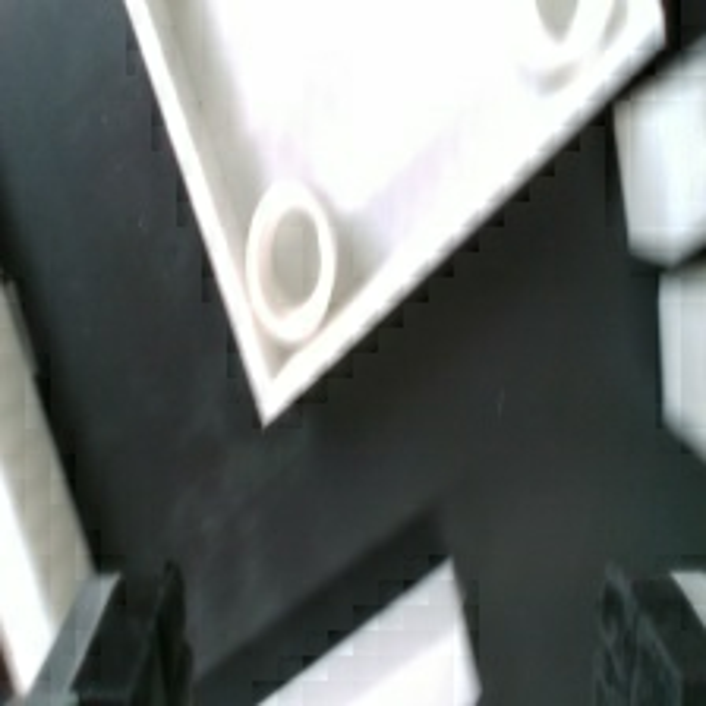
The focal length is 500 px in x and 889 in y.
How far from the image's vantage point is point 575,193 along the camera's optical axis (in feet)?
0.696

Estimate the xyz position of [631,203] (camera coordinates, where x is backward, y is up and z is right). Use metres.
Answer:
(-0.207, 0.034, 0.113)

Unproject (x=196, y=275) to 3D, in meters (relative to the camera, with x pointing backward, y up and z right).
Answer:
(-0.218, 0.018, -0.070)

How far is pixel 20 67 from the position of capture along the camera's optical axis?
8.23 inches

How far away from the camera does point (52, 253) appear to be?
8.53 inches

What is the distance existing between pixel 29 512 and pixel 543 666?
0.229 meters

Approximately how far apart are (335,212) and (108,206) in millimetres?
98

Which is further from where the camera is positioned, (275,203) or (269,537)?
(269,537)

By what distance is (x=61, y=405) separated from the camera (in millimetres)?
224

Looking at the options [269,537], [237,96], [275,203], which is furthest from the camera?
[269,537]

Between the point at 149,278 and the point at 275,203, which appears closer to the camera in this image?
the point at 275,203

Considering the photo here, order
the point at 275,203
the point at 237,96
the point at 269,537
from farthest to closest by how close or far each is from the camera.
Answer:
the point at 269,537 → the point at 237,96 → the point at 275,203

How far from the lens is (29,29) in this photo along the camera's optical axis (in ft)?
0.681

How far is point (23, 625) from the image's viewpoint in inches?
8.07

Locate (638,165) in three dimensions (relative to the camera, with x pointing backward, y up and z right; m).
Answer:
(-0.197, 0.040, 0.111)

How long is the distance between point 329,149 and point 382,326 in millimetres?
48

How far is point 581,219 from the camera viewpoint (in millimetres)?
213

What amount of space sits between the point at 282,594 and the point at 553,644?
0.127m

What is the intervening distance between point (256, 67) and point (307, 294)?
0.186 feet

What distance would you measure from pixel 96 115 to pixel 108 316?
4.8 centimetres

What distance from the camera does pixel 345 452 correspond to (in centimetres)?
22.5

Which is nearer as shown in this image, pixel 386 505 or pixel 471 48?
pixel 471 48

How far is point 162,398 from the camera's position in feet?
0.732
